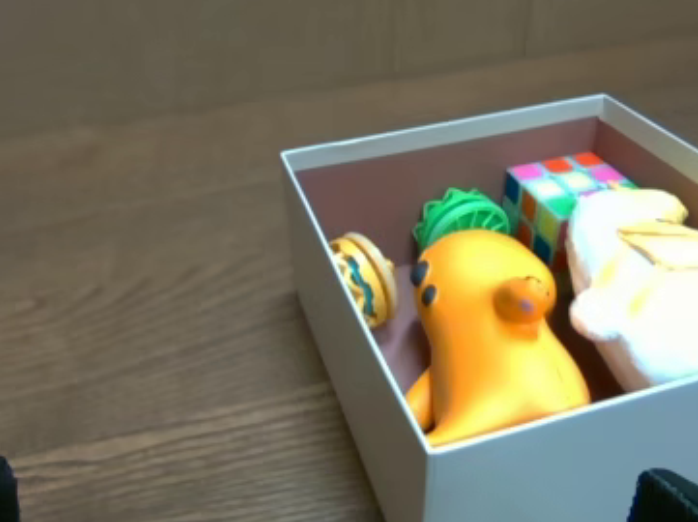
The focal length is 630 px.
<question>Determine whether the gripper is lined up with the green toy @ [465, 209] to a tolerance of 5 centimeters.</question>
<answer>no</answer>
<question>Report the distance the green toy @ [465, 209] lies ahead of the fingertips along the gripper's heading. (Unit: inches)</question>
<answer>The green toy @ [465, 209] is 9.8 inches ahead.</answer>
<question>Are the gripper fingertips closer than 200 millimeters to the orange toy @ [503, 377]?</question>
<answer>yes</answer>
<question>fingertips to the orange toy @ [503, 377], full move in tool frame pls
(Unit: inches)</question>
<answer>It's 2.6 inches right, 2.7 inches down and 4.8 inches forward in the gripper's frame.</answer>
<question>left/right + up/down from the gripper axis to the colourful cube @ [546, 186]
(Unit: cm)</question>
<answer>Go 12.0 centimeters right and 3.9 centimeters down.</answer>
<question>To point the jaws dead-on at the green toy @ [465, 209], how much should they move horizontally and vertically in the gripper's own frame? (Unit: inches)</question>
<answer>In the gripper's frame, pointing the fingers straight at the green toy @ [465, 209] calls for a shift of 3.0 inches right and 2.0 inches down.</answer>
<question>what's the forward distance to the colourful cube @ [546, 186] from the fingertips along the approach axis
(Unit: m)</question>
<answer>Roughly 0.257 meters ahead of the tips.</answer>
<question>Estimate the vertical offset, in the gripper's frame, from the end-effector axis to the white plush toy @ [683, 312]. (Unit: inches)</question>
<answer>Go 1.9 inches down.</answer>
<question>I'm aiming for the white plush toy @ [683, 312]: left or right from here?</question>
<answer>From what I can see, right.</answer>
